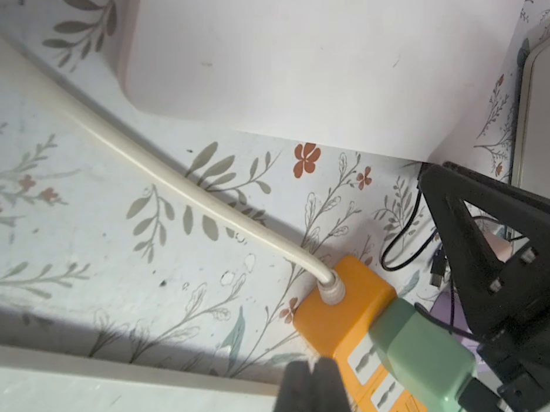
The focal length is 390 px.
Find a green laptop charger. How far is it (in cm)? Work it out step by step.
Position in the image: (424, 356)
Endpoints: (403, 386), (449, 334)
Apparent size = sqrt((449 - 403)**2 + (386 - 334)**2) = 69 px
Physical size ~ 3.1 cm
Distance from the camera = focal length * physical size / apparent size = 390 * 3.1 / 69 = 17.5 cm
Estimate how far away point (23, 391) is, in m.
0.116
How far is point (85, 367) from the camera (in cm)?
12.8
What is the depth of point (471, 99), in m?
0.218
